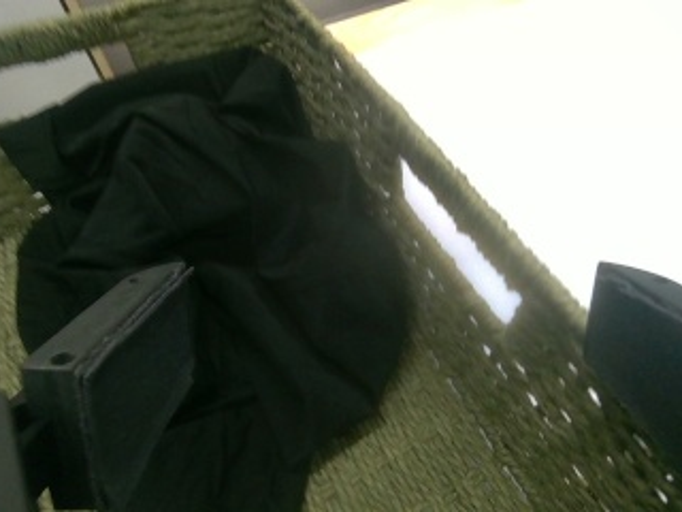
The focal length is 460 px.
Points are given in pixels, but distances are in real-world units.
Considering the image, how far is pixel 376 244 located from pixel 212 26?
0.530 ft

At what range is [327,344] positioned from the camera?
22.0 centimetres

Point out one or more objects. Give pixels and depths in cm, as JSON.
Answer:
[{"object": "black cloth", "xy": [239, 233], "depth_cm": 23.2}]

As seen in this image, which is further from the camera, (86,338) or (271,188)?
(271,188)

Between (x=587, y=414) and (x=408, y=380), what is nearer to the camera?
(x=587, y=414)

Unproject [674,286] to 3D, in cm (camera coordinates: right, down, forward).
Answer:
(5.8, 0.5, 8.0)

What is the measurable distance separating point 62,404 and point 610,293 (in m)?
0.092

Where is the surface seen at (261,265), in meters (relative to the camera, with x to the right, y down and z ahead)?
(-0.040, 0.005, 0.232)

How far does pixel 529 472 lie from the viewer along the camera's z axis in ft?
0.640

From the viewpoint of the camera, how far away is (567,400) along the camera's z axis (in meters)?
0.151

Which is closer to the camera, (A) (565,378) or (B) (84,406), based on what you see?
(B) (84,406)

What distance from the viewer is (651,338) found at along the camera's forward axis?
0.257ft

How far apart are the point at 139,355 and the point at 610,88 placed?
421 mm

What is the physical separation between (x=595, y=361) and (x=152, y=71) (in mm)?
264

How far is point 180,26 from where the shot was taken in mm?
260

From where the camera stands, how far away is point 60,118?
25.3cm

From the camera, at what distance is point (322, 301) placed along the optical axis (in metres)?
0.222

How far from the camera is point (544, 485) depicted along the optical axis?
0.188 m
